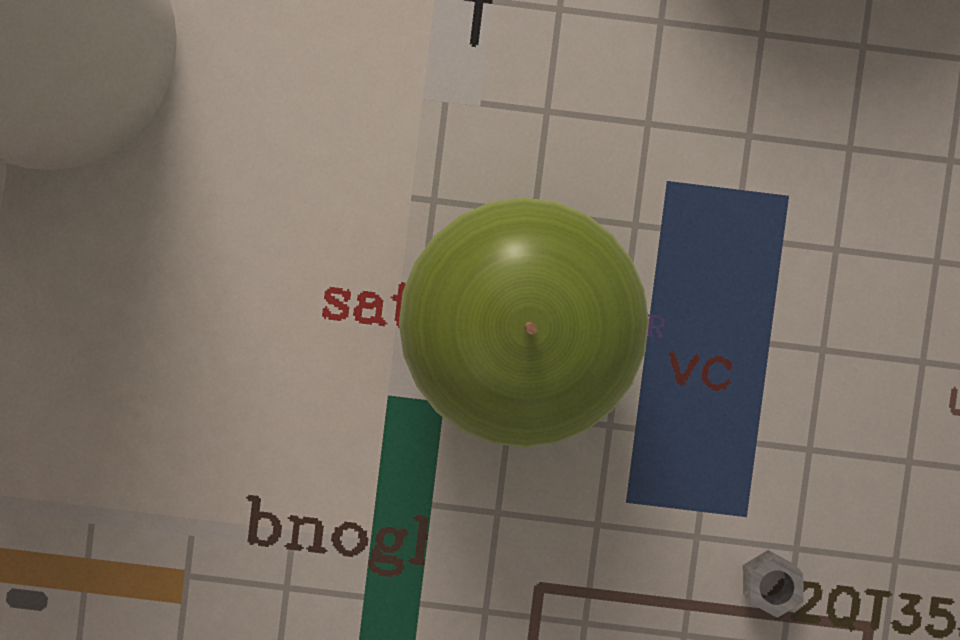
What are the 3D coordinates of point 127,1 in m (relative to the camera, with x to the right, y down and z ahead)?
(-0.093, -0.084, 0.241)

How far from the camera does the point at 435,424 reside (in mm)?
285

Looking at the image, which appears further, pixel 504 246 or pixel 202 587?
pixel 202 587

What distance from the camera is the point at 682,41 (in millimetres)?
281

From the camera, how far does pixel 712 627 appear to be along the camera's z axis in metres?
0.287

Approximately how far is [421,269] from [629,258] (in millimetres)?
56

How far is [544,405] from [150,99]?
151 mm

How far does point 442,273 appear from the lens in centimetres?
23.0

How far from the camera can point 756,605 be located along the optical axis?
0.278 m

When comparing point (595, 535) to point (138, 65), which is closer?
point (138, 65)

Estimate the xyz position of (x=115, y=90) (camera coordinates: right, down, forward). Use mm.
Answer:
(-100, -63, 251)

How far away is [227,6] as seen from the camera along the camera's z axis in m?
0.280

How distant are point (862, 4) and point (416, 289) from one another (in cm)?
16.7

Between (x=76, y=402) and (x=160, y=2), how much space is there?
0.124m

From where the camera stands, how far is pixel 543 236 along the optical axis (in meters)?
0.227

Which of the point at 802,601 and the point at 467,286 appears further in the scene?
the point at 802,601

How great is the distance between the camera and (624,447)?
0.285 metres
